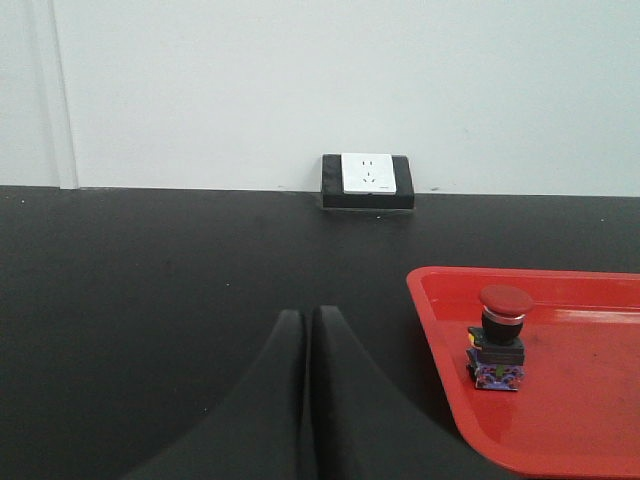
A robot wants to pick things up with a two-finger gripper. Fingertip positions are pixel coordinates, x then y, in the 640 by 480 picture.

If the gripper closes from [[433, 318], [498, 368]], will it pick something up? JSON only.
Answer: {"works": false, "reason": "misses"}

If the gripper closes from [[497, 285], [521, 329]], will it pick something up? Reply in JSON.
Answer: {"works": false, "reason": "finger_hits_object"}

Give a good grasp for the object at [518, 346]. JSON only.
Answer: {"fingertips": [[469, 308], [538, 354]]}

